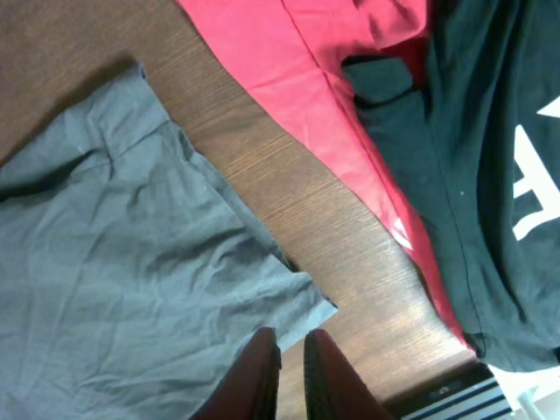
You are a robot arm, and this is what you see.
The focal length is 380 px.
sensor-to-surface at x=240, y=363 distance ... 7.2 centimetres
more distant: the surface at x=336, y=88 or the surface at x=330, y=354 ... The surface at x=336, y=88
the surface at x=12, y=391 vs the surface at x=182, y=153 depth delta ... 9.0 centimetres
